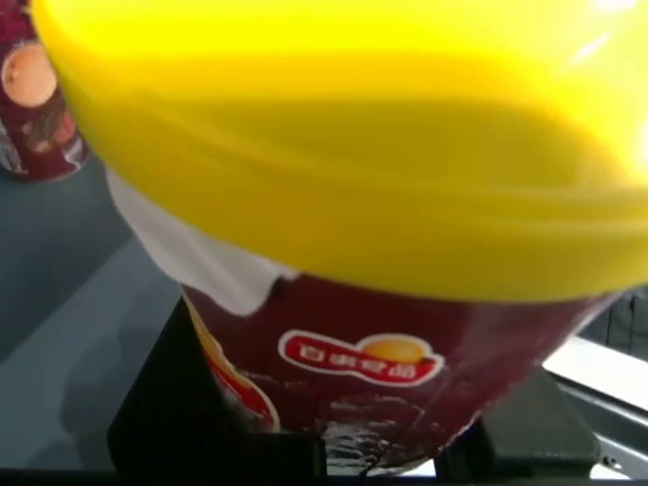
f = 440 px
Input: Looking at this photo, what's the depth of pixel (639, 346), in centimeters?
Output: 40.8cm
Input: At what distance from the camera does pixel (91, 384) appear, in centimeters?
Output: 23.7cm
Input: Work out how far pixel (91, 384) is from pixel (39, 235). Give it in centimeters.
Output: 12.0cm
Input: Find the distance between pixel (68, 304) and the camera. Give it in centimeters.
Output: 26.4cm
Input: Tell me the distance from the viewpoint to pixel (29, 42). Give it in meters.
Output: 0.257m
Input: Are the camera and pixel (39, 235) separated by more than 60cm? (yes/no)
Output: no
